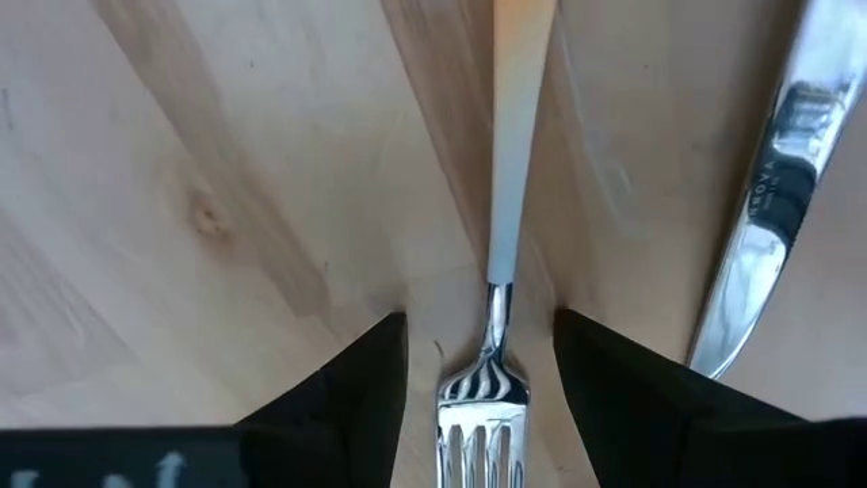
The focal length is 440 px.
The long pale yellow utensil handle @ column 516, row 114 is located 0.051 m from the end effector's fingertips.
